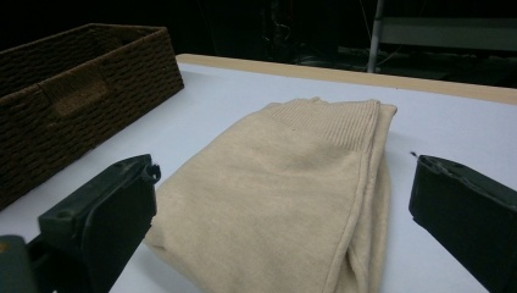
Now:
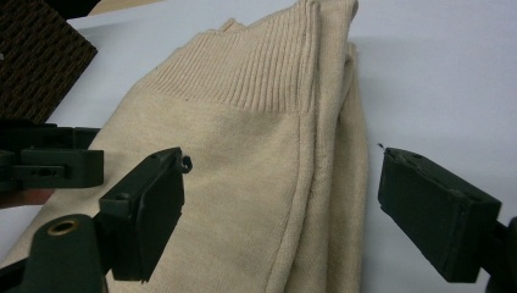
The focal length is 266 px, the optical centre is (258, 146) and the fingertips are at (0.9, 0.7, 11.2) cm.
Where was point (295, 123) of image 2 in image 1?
[358, 157]
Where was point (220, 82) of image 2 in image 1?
[316, 126]
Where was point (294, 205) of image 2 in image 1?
[357, 195]
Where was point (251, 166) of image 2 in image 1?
[329, 173]
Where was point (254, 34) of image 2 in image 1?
[337, 108]
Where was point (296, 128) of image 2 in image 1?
[359, 159]
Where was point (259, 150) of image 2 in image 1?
[334, 167]
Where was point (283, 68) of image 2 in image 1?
[356, 128]
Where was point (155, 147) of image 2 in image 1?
[272, 148]
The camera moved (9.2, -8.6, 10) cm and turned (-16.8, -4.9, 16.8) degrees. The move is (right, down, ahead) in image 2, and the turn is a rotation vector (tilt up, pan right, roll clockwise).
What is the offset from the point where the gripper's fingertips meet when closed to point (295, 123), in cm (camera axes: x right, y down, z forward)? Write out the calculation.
In image 1: (358, 157)
Lens distortion: small
Without the rotation = (358, 157) rotated by (16.8, 4.9, -16.8) degrees = (377, 41)
Parallax in x = 377 - 295 = 82 px
Pixels from centre = 377 - 258 = 119 px
Depth = (focal length * move right - pixels from centre * move ahead) / parallax = (266 * 9.2 - 119 * 10) / 82 = (2447.2 - 1190) / 82 = 1257.2 / 82 = 15.3 cm
Right of the camera = (x - centre x) * depth / focal length = (295 - 258) * 15.3 / 266 = 2.1 cm
Down from the camera = (y - centre y) * depth / focal length = (123 - 146) * 15.3 / 266 = -1.3 cm
Offset = (right, down, depth) - fingertips = (2.1, -1.3, 15.3) - (0.9, 0.7, 11.2) = (1.2, -2.0, 4.1) cm
Between the fingers? no
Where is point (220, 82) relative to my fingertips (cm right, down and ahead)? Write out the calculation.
In image 1: (316, 126)
Lens distortion: small
Without the rotation = (316, 126) rotated by (16.8, 4.9, -16.8) degrees = (324, 21)
Parallax in x = 324 - 220 = 104 px
Pixels from centre = 324 - 258 = 66 px
Depth = (focal length * move right - pixels from centre * move ahead) / parallax = (266 * 9.2 - 66 * 10) / 104 = (2447.2 - 660) / 104 = 1787.2 / 104 = 17.2 cm
Right of the camera = (x - centre x) * depth / focal length = (220 - 258) * 17.2 / 266 = -2.5 cm
Down from the camera = (y - centre y) * depth / focal length = (82 - 146) * 17.2 / 266 = -4.1 cm
Offset = (right, down, depth) - fingertips = (-2.5, -4.1, 17.2) - (0.9, 0.7, 11.2) = (-3.4, -4.8, 6.0) cm
Between the fingers? no
